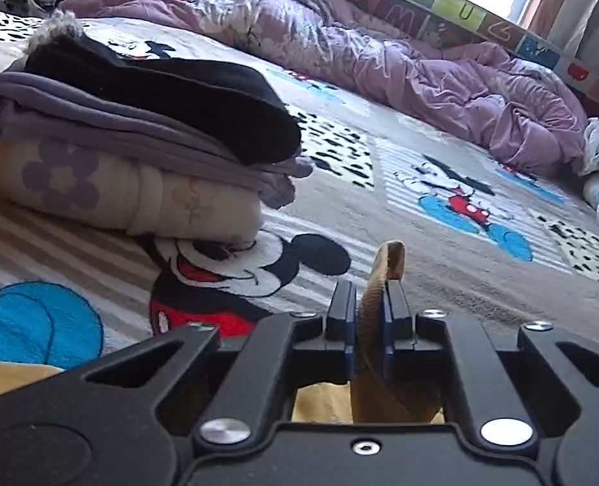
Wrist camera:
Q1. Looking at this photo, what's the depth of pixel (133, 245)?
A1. About 13.1 inches

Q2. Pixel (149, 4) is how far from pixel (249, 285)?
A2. About 45.1 inches

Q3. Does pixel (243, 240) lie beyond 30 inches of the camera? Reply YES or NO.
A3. NO

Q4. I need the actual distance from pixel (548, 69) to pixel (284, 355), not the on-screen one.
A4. About 64.1 inches

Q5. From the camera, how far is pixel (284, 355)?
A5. About 3.4 inches

